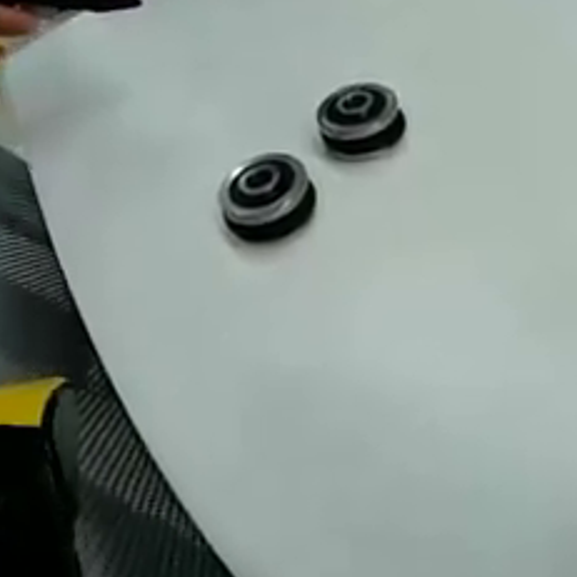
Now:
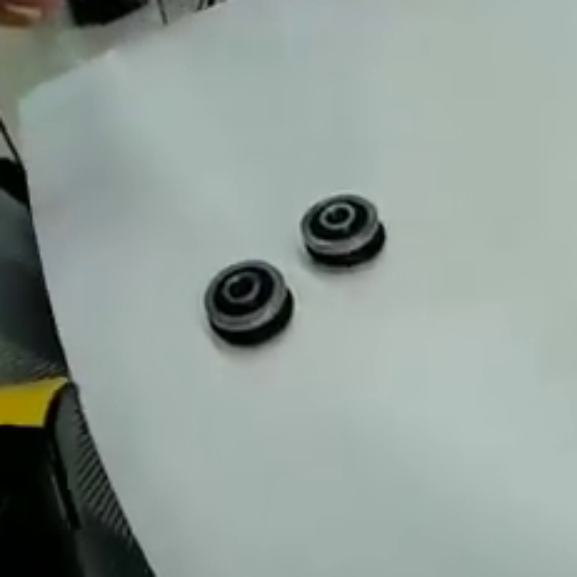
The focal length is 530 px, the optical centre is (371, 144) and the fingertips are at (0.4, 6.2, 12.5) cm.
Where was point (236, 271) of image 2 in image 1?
[252, 165]
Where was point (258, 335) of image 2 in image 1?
[277, 230]
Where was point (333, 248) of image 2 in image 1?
[351, 133]
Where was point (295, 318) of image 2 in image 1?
[317, 208]
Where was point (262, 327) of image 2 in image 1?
[281, 219]
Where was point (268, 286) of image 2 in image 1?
[288, 176]
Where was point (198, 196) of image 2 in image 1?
[197, 120]
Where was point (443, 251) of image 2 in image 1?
[458, 142]
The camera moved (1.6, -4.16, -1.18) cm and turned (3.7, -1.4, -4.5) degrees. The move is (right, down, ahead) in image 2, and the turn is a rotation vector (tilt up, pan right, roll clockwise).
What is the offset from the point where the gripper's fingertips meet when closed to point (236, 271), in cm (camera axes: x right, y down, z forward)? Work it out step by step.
Match in image 1: (252, 165)
Lens distortion: small
Without the rotation = (252, 165) rotated by (-3.7, 1.4, 4.5) degrees = (262, 190)
Parallax in y = 190 - 271 = -81 px
Pixels from centre = 190 - 144 = 46 px
Depth = (focal length * move down - pixels from centre * move ahead) / parallax = (530 * (-4.16) - 46 * (-1.18)) / (-81) = (-2204.8 - (-54.28)) / (-81) = -2150.52 / (-81) = 26.5 cm
Right of the camera ≈ -7.1 cm
Down from the camera ≈ 6.6 cm
Offset = (right, down, depth) - fingertips = (-7.1, 6.6, 26.5) - (0.4, 6.2, 12.5) = (-7.5, 0.4, 14.0) cm
Between the fingers? no
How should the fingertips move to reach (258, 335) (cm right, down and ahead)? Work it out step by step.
Match in image 1: (277, 230)
Lens distortion: too large to triangulate
Estimated depth ≈ 23.4 cm
Right of the camera ≈ -5.3 cm
Down from the camera ≈ 9.0 cm
Offset = (right, down, depth) - fingertips = (-5.3, 9.0, 23.4) - (0.4, 6.2, 12.5) = (-5.7, 2.8, 10.9) cm
Between the fingers? no
